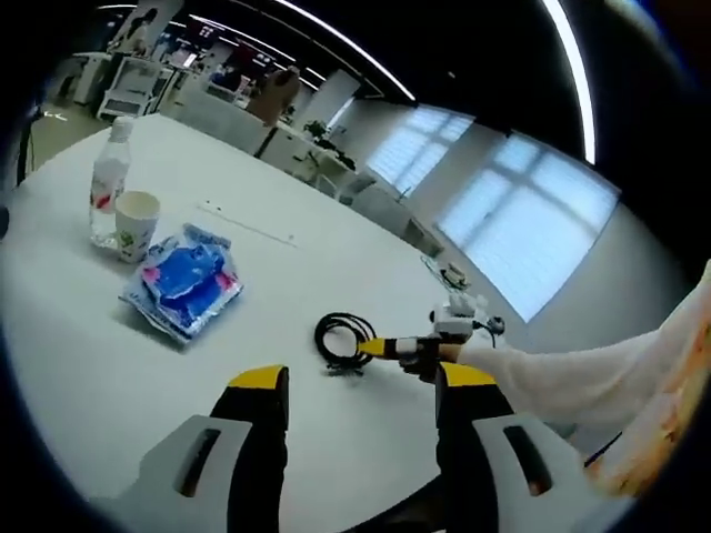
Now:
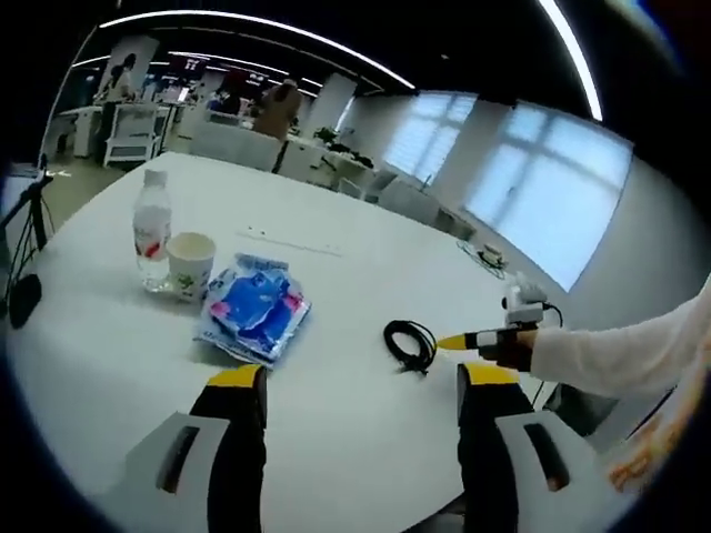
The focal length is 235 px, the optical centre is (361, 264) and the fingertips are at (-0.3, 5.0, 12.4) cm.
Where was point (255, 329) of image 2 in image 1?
[177, 300]
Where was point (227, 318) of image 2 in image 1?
[155, 284]
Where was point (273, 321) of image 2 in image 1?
[199, 296]
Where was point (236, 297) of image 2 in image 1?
[171, 265]
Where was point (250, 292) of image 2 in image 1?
[186, 263]
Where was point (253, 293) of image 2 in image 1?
[188, 265]
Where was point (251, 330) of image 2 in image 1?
[173, 300]
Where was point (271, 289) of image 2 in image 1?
[207, 263]
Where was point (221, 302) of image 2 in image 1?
[155, 268]
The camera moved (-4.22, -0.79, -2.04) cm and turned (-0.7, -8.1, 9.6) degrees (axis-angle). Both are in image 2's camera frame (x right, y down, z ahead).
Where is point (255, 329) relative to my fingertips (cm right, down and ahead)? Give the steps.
Same point in image 1: (177, 300)
Lens distortion: too large to triangulate
Estimated depth ≈ 26.4 cm
Right of the camera ≈ -13.3 cm
Down from the camera ≈ 8.1 cm
Offset = (right, down, depth) - fingertips = (-13.3, 8.1, 26.4) - (-0.3, 5.0, 12.4) = (-13.0, 3.1, 14.0) cm
Would closing now pinch that exact spot? no
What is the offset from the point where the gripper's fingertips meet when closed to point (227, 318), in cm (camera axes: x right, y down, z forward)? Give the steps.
Same point in image 1: (155, 284)
Lens distortion: too large to triangulate
Estimated depth ≈ 25.5 cm
Right of the camera ≈ -16.9 cm
Down from the camera ≈ 6.7 cm
Offset = (right, down, depth) - fingertips = (-16.9, 6.7, 25.5) - (-0.3, 5.0, 12.4) = (-16.6, 1.7, 13.1) cm
Would closing now pinch that exact spot? no
